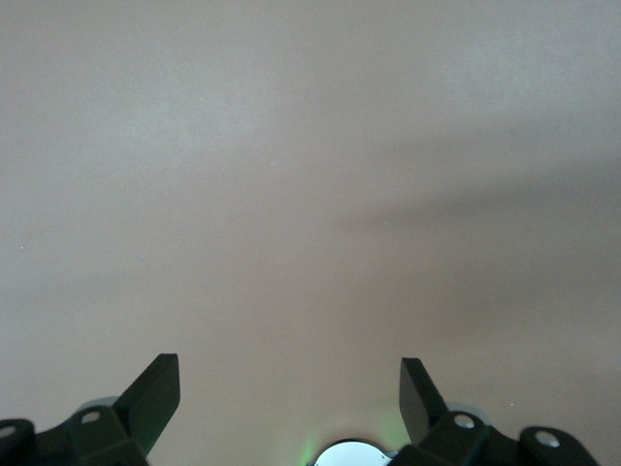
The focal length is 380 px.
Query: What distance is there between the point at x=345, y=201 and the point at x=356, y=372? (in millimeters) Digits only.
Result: 306
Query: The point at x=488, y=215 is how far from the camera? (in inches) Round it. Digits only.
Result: 23
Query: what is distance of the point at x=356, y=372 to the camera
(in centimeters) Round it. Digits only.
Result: 66
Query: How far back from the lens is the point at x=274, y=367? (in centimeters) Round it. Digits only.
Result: 66
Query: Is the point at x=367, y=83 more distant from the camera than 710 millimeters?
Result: no
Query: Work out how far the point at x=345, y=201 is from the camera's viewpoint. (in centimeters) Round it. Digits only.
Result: 58
